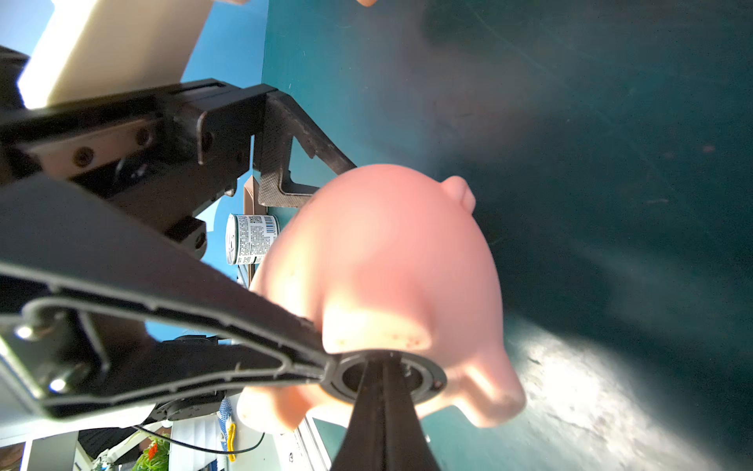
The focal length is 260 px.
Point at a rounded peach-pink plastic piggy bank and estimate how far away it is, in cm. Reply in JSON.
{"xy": [377, 263], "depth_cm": 7.9}
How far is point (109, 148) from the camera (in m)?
0.090
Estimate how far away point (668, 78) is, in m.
0.089
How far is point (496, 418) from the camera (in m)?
0.091
